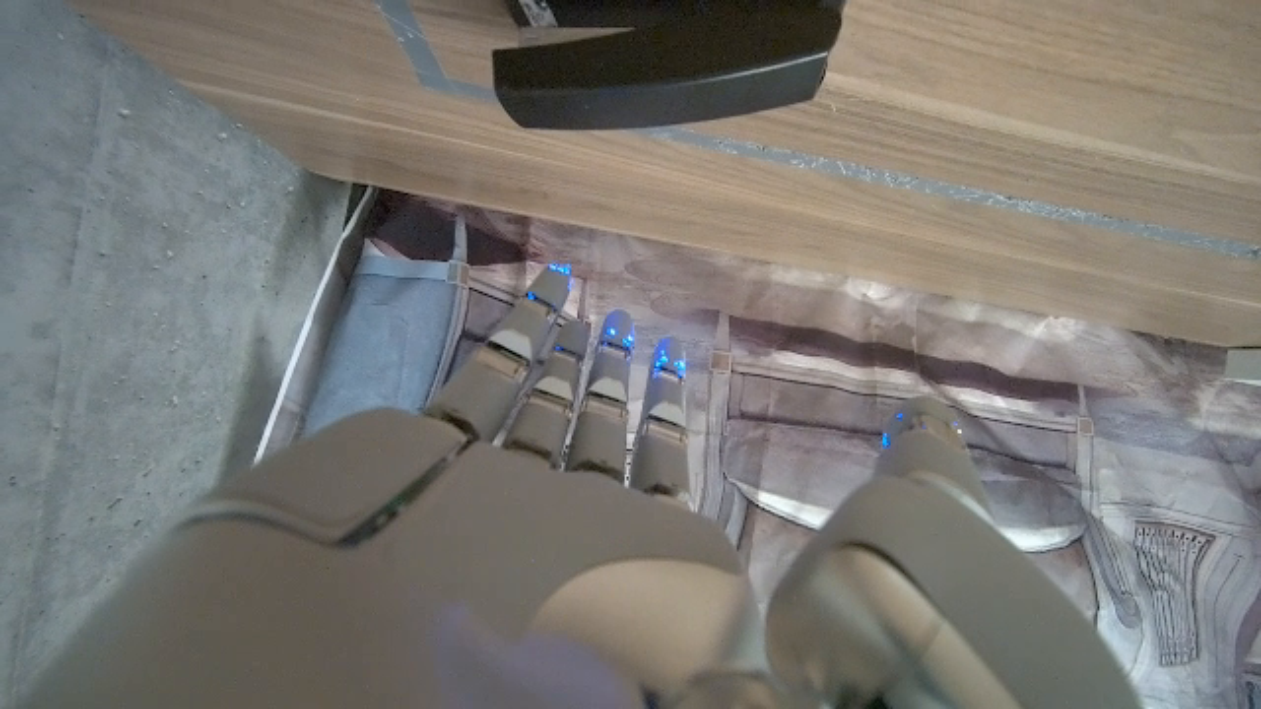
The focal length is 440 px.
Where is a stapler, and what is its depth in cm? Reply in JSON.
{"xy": [661, 69], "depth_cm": 17.9}
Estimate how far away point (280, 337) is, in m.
0.53
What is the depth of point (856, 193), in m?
0.36
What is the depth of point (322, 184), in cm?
54.5
